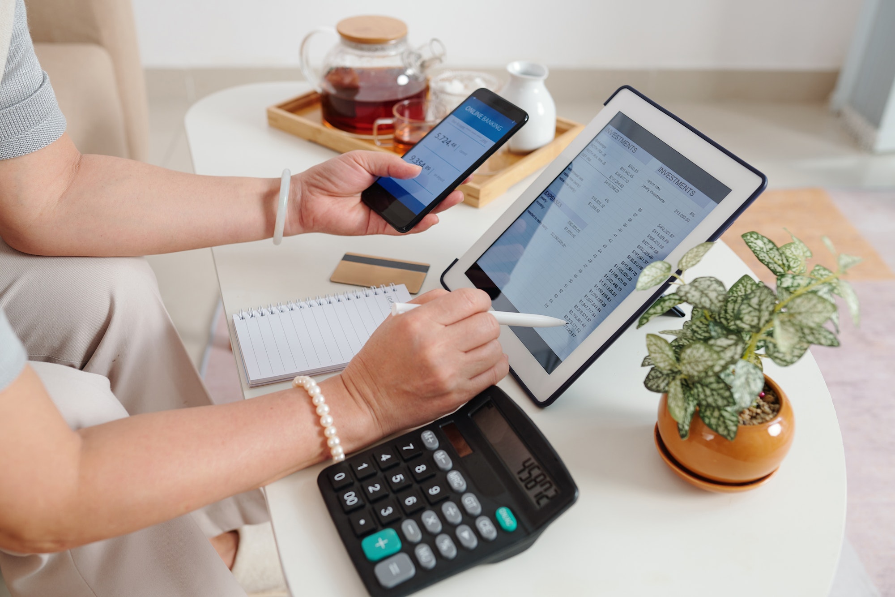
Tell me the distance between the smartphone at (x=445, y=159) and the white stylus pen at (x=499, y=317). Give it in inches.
7.8 inches

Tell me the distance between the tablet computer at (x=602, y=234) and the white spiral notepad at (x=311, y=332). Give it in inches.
9.4 inches

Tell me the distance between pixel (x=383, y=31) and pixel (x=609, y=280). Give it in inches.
19.2 inches

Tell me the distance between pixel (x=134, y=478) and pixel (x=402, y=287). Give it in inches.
11.5 inches

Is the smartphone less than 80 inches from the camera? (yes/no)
Yes

